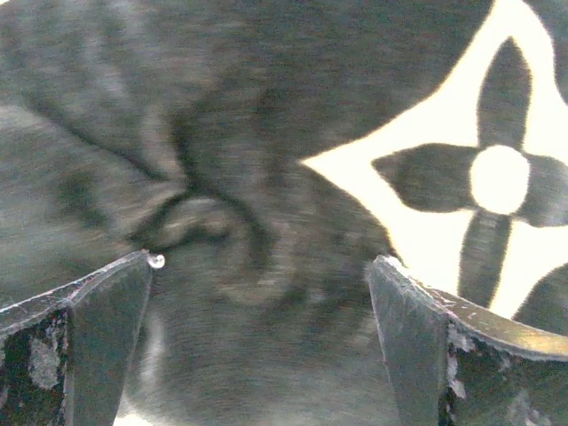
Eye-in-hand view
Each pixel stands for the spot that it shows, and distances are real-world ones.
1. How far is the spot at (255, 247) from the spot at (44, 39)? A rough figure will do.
It comes to 0.13 metres.
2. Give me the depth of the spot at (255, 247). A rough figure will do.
The spot at (255, 247) sits about 0.16 metres away.
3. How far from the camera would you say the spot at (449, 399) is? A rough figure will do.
Estimated at 0.08 metres.
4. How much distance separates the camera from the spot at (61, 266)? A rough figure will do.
Its depth is about 0.15 metres.
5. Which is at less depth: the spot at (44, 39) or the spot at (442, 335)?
The nearer one is the spot at (442, 335).
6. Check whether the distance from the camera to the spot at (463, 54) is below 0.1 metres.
no
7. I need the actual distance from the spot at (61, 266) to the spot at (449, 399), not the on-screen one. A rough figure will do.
Estimated: 0.14 metres.
